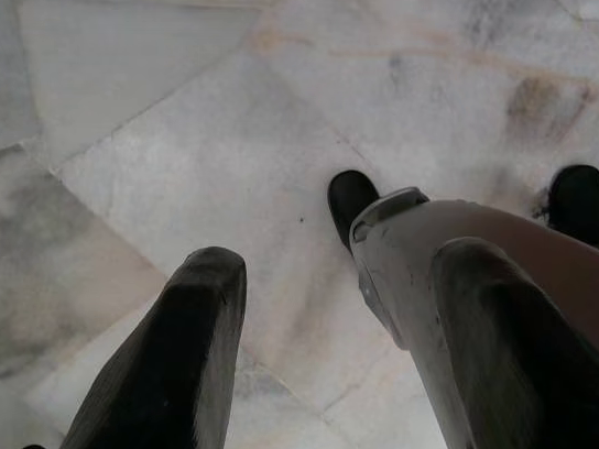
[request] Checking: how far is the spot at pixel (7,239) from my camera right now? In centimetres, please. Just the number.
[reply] 64.3
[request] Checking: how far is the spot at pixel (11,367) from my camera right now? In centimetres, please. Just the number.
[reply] 66.8
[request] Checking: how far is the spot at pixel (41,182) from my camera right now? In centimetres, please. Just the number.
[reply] 63.1
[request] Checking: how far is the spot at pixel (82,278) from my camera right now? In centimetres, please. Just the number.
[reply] 64.5
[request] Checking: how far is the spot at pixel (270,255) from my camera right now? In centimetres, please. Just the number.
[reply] 63.4
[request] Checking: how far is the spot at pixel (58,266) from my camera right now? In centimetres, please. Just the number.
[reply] 64.4
